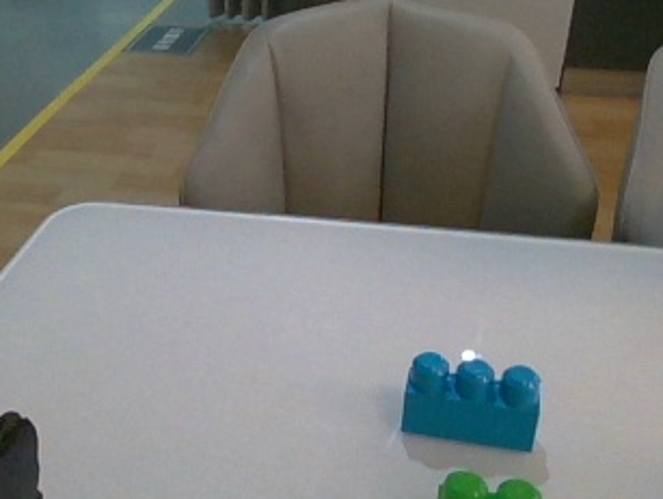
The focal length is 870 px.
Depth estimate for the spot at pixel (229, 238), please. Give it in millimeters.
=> 887
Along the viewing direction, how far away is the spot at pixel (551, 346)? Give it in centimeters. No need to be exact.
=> 74
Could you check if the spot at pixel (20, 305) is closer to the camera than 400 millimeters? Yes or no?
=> no
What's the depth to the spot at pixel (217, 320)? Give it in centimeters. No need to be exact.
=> 76
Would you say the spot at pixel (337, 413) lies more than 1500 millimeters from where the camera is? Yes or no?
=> no
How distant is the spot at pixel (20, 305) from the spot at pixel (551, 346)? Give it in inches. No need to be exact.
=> 19
